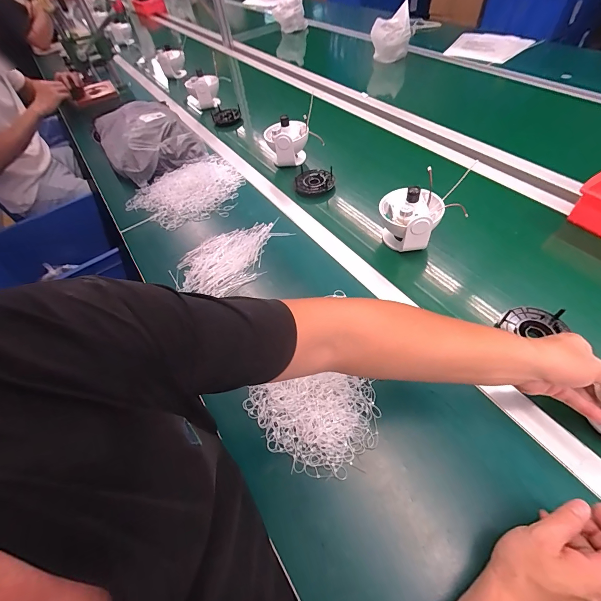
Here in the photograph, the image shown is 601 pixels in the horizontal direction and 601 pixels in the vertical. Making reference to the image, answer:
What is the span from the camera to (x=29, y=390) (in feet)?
0.584

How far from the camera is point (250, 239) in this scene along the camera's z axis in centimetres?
69.0

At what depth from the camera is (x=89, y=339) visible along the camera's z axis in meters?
0.202

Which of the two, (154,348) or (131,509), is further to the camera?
(154,348)

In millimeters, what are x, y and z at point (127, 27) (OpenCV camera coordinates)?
(-900, -1417, 1633)

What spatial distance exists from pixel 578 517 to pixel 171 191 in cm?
92.6

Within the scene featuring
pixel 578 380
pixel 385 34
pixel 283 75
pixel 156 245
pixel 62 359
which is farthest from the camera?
pixel 283 75

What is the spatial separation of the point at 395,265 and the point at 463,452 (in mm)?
373

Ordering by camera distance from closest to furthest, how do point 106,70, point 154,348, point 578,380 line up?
1. point 154,348
2. point 578,380
3. point 106,70

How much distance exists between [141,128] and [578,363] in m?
1.078

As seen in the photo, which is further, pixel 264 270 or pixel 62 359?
pixel 264 270

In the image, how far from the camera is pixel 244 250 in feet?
2.203

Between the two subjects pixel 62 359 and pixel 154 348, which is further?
pixel 154 348

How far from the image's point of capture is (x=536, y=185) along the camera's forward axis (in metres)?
0.725

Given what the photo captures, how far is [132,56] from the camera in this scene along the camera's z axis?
1.716m

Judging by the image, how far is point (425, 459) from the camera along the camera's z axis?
419 mm

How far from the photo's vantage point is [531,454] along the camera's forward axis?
40.8 centimetres

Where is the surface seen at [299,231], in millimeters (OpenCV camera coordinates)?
(-3, -155, 706)

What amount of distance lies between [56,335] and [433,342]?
1.068ft

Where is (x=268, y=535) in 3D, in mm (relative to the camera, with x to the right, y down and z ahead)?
(-39, 287, 384)

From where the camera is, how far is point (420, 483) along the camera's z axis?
40.1 centimetres

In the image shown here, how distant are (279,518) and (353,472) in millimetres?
107

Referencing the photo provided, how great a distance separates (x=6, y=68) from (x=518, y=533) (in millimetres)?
1773
